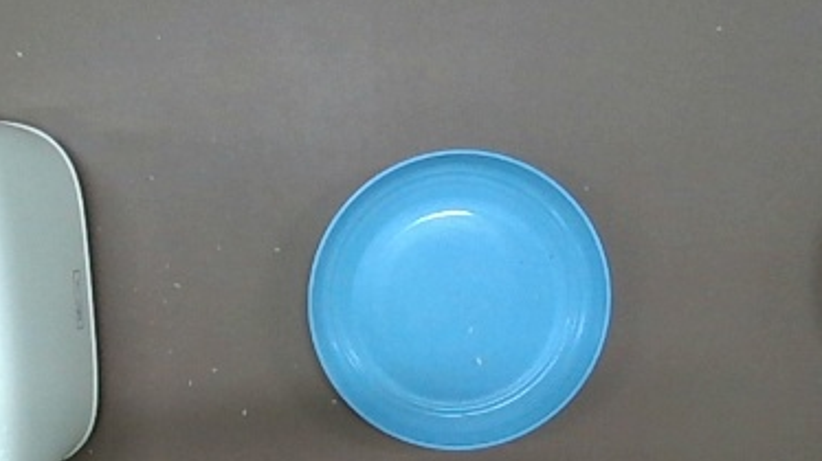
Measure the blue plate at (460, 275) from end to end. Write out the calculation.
True span ≈ 19.8 cm
Opposite edges: (308, 300), (609, 300)
Apparent span = 609 - 308 = 301 px
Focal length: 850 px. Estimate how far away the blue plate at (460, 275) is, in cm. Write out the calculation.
Distance from the camera = focal length · true span / apparent span = 850 · 19.8 / 301 = 55.9 cm
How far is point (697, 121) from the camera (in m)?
0.565
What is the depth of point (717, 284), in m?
0.578
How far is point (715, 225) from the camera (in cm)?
57.3
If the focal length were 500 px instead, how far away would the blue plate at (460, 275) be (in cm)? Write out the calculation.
Distance from the camera = focal length · true span / apparent span = 500 · 19.8 / 301 = 32.9 cm
